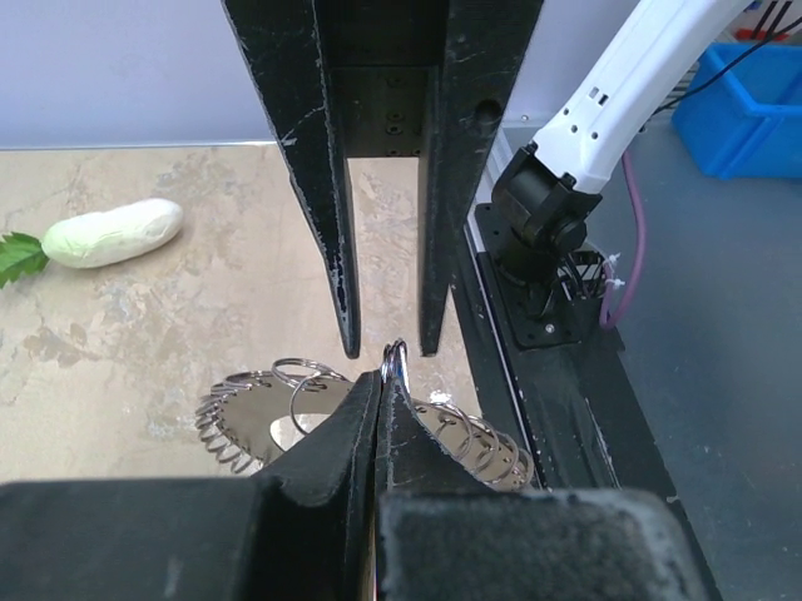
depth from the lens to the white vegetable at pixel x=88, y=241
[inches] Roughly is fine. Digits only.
18

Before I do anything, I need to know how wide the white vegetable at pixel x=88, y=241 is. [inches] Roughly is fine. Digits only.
2

